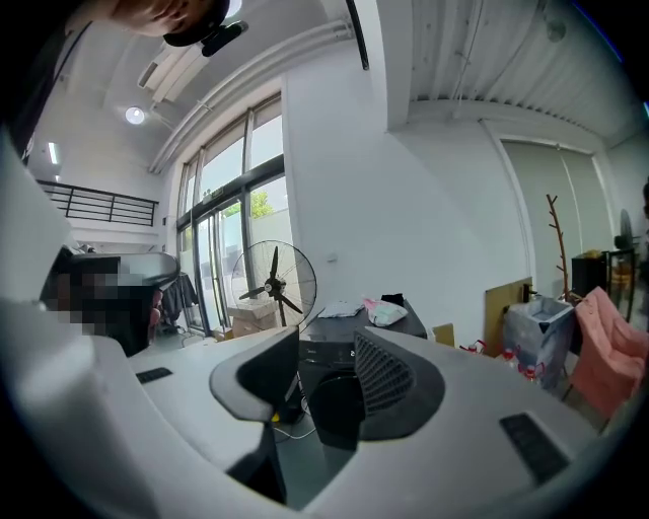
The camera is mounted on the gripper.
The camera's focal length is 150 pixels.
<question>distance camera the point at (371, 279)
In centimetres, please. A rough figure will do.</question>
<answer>133 cm or so.</answer>
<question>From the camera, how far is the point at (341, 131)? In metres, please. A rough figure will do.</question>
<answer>The camera is 1.39 m from the point at (341, 131).</answer>
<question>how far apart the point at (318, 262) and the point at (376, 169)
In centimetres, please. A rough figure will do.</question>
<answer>Estimated: 105 cm.</answer>
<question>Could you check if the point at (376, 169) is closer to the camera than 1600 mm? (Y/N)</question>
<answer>Y</answer>
